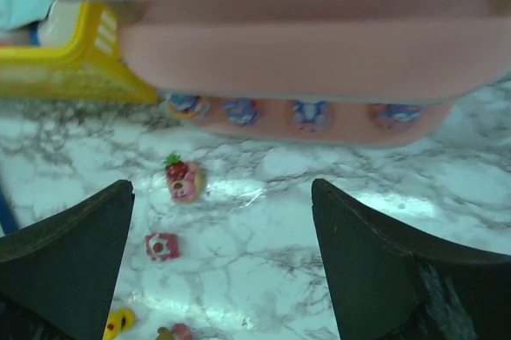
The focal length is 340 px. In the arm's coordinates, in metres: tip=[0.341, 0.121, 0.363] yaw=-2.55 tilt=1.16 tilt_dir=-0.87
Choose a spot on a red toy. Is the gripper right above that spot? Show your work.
Red toy: pixel (161, 245)
Going straight down, the gripper lands at: (290, 220)
Offset right in the image ≈ -0.167 m
Offset up in the image ≈ -0.032 m
Image right, in the arm's axes = (cos(yaw), sin(yaw)) = (cos(-2.55), sin(-2.55)) = (-0.830, -0.558)
Image up, in the arm's axes = (-sin(yaw), cos(yaw)) = (0.558, -0.830)
Move = offset right × image right + offset up × image up = -0.167 × (-0.830, -0.558) + (-0.032) × (0.558, -0.830) = (0.121, 0.120) m
Target = tip + move = (0.341, 0.121) + (0.121, 0.120) = (0.462, 0.241) m
Distance to move = √(0.121² + 0.120²) = 0.170 m
Lined up (within 0.02 m)? 0.170 ≥ 0.02, so no
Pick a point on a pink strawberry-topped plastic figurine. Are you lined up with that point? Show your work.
Pink strawberry-topped plastic figurine: pixel (184, 177)
Going straight down, the gripper lands at: (290, 220)
Offset right in the image ≈ -0.142 m
Offset up in the image ≈ 0.061 m
Image right, in the arm's axes = (cos(yaw), sin(yaw)) = (cos(-2.55), sin(-2.55)) = (-0.830, -0.558)
Image up, in the arm's axes = (-sin(yaw), cos(yaw)) = (0.558, -0.830)
Move = offset right × image right + offset up × image up = -0.142 × (-0.830, -0.558) + 0.061 × (0.558, -0.830) = (0.152, 0.029) m
Target = tip + move = (0.341, 0.121) + (0.152, 0.029) = (0.493, 0.150) m
Distance to move = √(0.152² + 0.029²) = 0.155 m
Lined up (within 0.02 m)? 0.155 ≥ 0.02, so no
